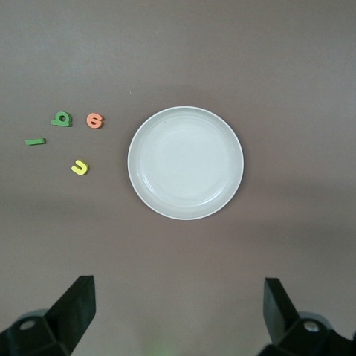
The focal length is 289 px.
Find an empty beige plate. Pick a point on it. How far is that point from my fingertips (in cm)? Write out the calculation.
Where the fingertips would meet: at (182, 284), depth ≈ 16.4 cm
Empty beige plate: at (185, 162), depth ≈ 51.6 cm
Forward = object depth - fingertip depth = 51.6 - 16.4 = 35.2 cm
Right of the fingertips ≈ -1.7 cm
Down from the fingertips ≈ -9.0 cm
Total distance = sqrt(forward^2 + right^2 + down^2) = sqrt(35.2^2 + (-1.7)^2 + (-9.0)^2) = 36.4 cm
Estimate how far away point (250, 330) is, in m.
0.60
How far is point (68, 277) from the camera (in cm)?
57.6
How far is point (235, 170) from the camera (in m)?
0.50
